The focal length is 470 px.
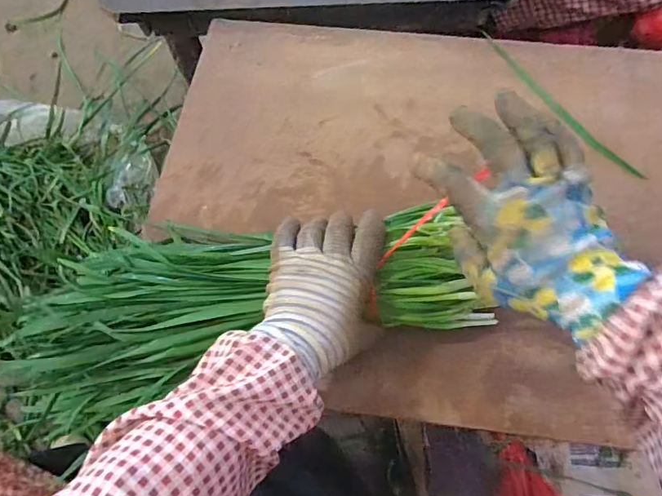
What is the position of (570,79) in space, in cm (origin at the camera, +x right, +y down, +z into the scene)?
(29.7, -20.9, 58.5)

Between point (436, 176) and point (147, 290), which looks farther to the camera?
point (147, 290)

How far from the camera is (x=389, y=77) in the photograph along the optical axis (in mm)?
585

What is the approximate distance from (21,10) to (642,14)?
1383 millimetres

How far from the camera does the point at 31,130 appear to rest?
0.949 meters

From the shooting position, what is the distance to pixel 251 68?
0.591 m

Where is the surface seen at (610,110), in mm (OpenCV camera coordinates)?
(330, -162, 555)

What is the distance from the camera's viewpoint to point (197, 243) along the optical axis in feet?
1.638

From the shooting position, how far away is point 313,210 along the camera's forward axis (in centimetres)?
51.9

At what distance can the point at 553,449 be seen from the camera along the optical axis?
0.760 m

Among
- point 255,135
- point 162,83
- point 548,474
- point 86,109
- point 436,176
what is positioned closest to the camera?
point 436,176

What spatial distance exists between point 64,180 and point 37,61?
0.401 m

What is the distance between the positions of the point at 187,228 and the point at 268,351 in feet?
0.752

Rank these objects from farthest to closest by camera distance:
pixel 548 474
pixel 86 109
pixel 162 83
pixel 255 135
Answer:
1. pixel 162 83
2. pixel 86 109
3. pixel 548 474
4. pixel 255 135

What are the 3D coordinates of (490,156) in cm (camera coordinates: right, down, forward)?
(10.5, -6.0, 31.0)

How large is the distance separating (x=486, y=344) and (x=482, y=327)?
0.054 feet

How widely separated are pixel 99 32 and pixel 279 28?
77.6 centimetres

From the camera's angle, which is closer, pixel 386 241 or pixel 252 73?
pixel 386 241

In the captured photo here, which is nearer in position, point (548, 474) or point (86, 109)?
point (548, 474)

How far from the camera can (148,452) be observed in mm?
273

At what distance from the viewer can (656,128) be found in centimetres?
53.2

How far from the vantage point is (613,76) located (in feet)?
1.858

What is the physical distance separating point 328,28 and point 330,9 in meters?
0.027
